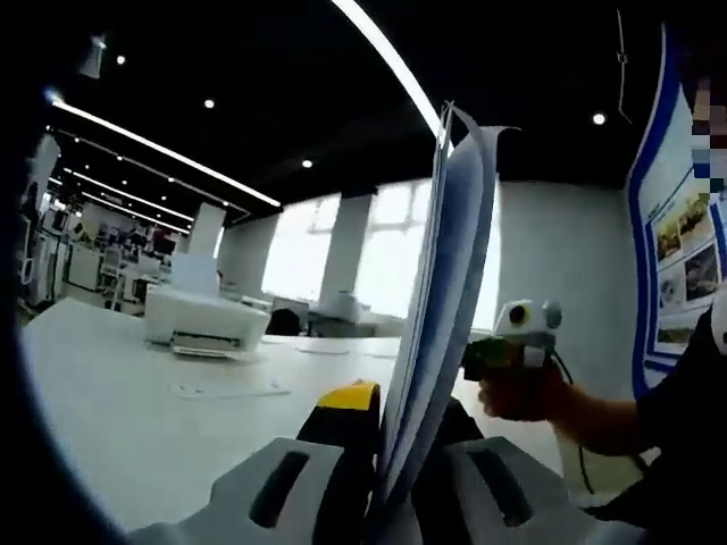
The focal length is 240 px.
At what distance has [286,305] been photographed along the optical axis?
2.623 meters

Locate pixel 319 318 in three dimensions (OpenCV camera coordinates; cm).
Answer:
(-73.9, 52.7, 268.9)

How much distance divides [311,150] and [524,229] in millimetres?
3071

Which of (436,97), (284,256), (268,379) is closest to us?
(268,379)

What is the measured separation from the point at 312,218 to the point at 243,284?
7.951 ft

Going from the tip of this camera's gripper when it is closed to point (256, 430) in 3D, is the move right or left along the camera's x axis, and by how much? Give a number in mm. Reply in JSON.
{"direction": "left", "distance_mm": 195}

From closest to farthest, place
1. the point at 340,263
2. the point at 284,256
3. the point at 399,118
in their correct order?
the point at 399,118 < the point at 340,263 < the point at 284,256

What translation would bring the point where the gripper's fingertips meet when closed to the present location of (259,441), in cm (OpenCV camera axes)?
(-17.7, 19.4, 12.5)

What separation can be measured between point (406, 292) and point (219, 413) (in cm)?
258.5

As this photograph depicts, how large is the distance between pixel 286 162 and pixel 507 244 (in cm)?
351.6

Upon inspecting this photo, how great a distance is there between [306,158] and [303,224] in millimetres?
1611

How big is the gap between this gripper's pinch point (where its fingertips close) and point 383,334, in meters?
2.723

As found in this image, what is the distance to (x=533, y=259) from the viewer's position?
2.150 meters

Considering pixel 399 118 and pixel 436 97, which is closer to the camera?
pixel 436 97

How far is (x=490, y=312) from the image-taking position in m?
2.258

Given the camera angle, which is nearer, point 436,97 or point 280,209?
point 436,97

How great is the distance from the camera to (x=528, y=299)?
2.087 meters

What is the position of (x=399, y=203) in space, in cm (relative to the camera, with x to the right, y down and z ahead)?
(21.6, -94.3, 317.5)

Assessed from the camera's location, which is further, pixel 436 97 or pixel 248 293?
pixel 248 293

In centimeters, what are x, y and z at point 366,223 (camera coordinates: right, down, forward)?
(-24.1, -70.6, 334.2)

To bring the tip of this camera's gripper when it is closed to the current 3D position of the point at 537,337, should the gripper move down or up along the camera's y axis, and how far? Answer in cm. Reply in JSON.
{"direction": "down", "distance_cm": 2.8}

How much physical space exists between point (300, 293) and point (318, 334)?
1.254 metres

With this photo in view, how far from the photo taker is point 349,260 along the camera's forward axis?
10.904ft

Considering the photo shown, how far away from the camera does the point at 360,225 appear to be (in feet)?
11.125

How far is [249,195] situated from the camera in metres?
4.600

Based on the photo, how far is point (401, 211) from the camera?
3125 mm

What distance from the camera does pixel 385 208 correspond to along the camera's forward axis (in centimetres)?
327.3
